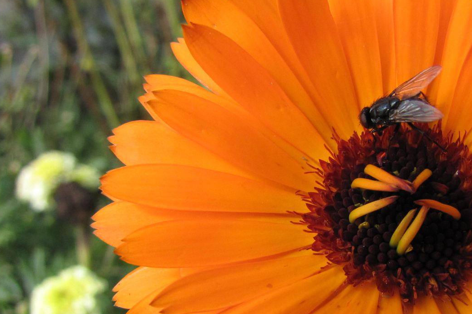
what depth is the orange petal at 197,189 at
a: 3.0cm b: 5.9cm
b: 5.9cm
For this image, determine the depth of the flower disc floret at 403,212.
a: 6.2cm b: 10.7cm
a: 6.2cm
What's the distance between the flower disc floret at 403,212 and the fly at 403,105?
1.2cm
